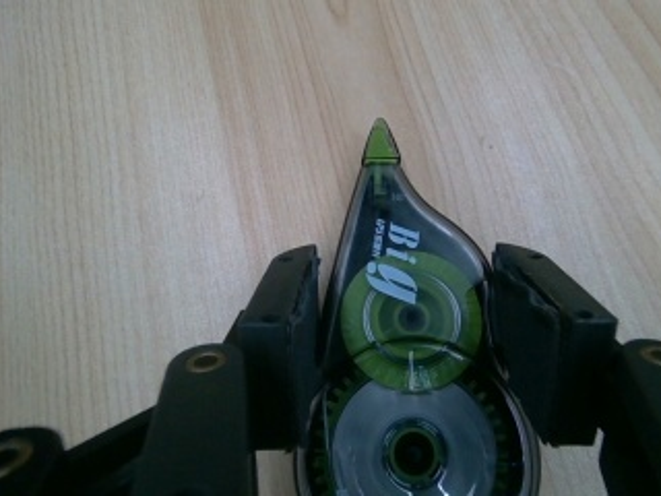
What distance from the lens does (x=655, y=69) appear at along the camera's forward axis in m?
0.126

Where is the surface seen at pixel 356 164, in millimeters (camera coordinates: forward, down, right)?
(123, -23, 7)

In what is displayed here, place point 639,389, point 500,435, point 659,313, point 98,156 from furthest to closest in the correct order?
point 98,156 > point 659,313 > point 500,435 > point 639,389

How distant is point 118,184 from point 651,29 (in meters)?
0.164

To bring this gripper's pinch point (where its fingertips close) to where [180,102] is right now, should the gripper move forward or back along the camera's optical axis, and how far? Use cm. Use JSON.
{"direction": "forward", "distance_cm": 2.2}

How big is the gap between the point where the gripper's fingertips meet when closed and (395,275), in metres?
0.027

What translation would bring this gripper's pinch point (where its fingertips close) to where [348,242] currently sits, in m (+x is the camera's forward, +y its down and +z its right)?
(-0.021, -0.007, -0.015)

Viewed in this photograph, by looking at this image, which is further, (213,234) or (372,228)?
(213,234)

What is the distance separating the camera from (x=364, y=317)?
8.3cm

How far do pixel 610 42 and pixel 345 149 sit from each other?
0.089 metres

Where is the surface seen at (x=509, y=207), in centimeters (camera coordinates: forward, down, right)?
(11.6, -1.1, 4.8)

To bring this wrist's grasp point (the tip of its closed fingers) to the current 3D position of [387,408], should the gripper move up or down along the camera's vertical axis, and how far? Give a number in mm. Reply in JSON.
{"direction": "down", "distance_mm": 22}

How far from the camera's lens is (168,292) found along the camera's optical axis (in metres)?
0.116

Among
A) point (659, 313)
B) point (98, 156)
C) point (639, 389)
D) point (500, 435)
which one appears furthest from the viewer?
point (98, 156)

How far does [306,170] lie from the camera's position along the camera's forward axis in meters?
0.123

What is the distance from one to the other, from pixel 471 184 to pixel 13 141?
12.8 cm

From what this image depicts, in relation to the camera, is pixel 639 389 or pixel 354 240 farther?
pixel 354 240

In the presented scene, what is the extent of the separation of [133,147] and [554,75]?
12.3 centimetres

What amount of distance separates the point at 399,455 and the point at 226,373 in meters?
0.035

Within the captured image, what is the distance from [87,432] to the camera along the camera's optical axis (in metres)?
0.107

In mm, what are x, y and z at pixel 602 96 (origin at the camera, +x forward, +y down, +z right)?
(124, -44, 79)

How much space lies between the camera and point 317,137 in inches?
4.97

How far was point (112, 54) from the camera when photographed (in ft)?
0.460

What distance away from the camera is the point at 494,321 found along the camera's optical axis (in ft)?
0.273

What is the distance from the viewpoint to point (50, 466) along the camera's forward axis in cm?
5.3

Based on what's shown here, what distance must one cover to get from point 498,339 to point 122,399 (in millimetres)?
86
